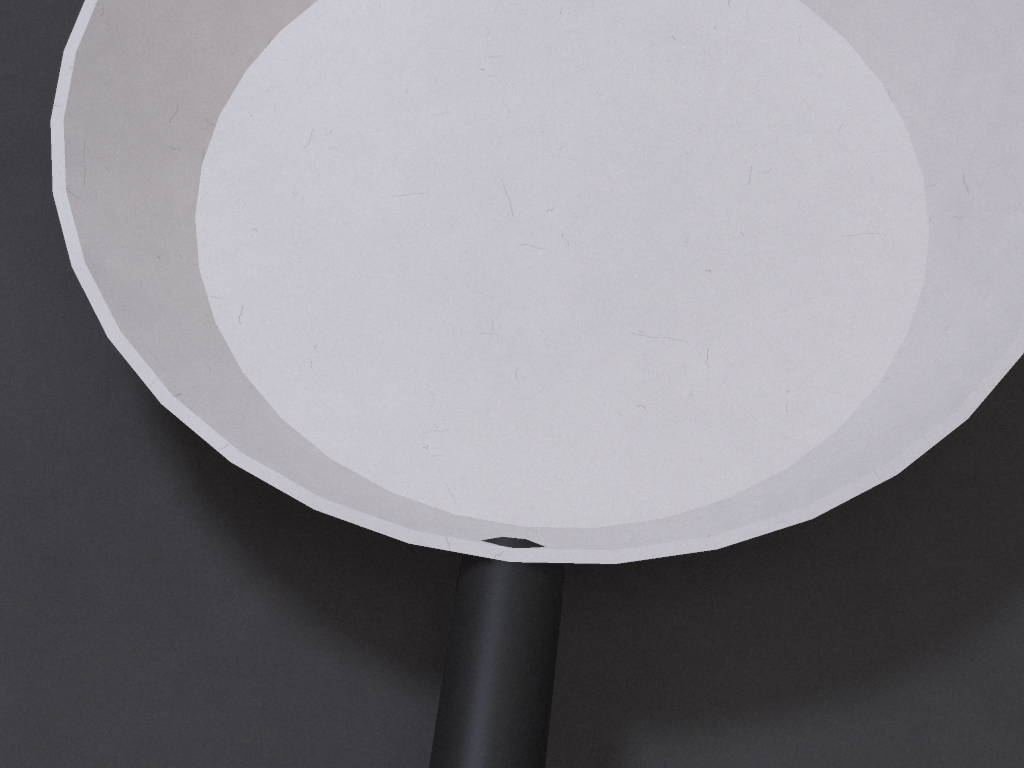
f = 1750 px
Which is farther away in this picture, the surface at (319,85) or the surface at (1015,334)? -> the surface at (319,85)
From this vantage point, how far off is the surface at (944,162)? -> 44.2cm
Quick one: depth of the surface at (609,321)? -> 42.7cm
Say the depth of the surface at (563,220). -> 44.2cm
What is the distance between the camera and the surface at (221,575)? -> 39.8cm
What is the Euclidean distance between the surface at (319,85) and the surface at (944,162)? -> 16.3cm
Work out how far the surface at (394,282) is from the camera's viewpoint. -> 43.2cm
